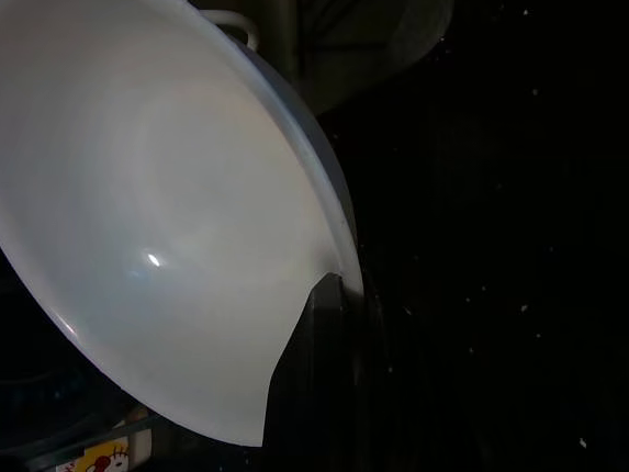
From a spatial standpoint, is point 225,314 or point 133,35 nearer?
point 133,35

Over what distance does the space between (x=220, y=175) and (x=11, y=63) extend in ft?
0.20

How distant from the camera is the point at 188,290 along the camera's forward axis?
169mm

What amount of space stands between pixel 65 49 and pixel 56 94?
0.062 ft

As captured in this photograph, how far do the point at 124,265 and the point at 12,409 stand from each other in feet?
0.43

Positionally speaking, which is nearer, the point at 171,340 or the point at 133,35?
the point at 133,35

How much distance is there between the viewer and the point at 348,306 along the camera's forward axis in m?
0.09

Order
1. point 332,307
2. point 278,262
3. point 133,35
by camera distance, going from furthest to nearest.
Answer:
point 278,262
point 133,35
point 332,307

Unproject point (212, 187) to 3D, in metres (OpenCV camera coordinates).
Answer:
(-0.034, -0.016, 0.147)

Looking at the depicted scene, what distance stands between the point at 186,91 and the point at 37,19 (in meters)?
0.04

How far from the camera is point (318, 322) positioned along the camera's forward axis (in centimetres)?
7.9

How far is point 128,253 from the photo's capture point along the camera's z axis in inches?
6.60

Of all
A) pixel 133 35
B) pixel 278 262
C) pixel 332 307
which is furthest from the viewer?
pixel 278 262

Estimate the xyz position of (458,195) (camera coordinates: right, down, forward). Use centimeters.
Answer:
(5.2, -1.5, 16.0)

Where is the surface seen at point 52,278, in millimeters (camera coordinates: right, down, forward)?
(-94, 15, 160)

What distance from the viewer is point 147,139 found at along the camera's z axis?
0.14 metres

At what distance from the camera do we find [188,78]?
12.2 centimetres

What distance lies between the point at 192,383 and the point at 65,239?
69mm

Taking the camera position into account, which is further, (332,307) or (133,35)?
(133,35)

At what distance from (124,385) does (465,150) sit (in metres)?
0.15

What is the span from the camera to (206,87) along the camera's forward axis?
0.12 m

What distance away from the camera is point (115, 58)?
119 mm

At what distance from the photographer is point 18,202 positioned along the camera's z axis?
0.14m
